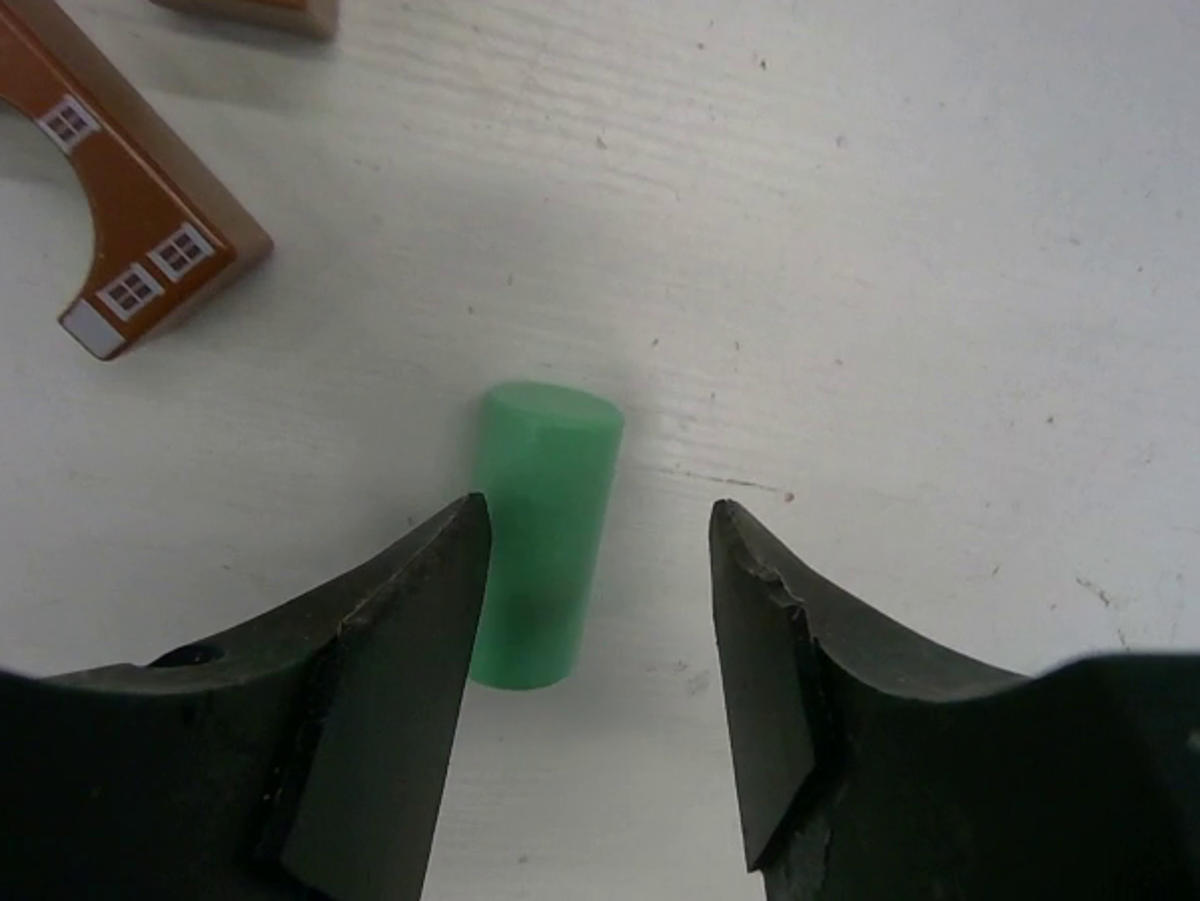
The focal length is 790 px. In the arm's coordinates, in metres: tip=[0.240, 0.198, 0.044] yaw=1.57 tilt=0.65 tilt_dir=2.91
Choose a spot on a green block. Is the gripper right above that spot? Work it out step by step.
Green block: pixel (542, 522)
Spot straight below the gripper: (589, 496)
Error right in the image ≈ -0.010 m
Error up in the image ≈ -0.005 m
Image right, in the arm's axes = (cos(yaw), sin(yaw)) = (cos(1.57), sin(1.57)) = (0.001, 1.000)
Image up, in the arm's axes = (-sin(yaw), cos(yaw)) = (-1.000, 0.001)
Move = error right · image right + error up · image up = -0.010 · (0.001, 1.000) + (-0.005) · (-1.000, 0.001) = (0.005, -0.010) m
Goal = tip + move = (0.240, 0.198) + (0.005, -0.010) = (0.245, 0.188) m
Length of the move = √(0.005² + (-0.010)²) = 0.011 m
Lined up (within 0.02 m)? 0.011 < 0.02, so yes
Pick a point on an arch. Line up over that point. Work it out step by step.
Arch: pixel (120, 202)
Spot straight below the gripper: (589, 496)
Error right in the image ≈ -0.076 m
Error up in the image ≈ 0.058 m
Image right, in the arm's axes = (cos(yaw), sin(yaw)) = (cos(1.57), sin(1.57)) = (0.001, 1.000)
Image up, in the arm's axes = (-sin(yaw), cos(yaw)) = (-1.000, 0.001)
Move = error right · image right + error up · image up = -0.076 · (0.001, 1.000) + 0.058 · (-1.000, 0.001) = (-0.058, -0.076) m
Goal = tip + move = (0.240, 0.198) + (-0.058, -0.076) = (0.182, 0.122) m
Length of the move = √((-0.058)² + (-0.076)²) = 0.096 m
Lined up already (within 0.02 m)? 0.096 ≥ 0.02, so no
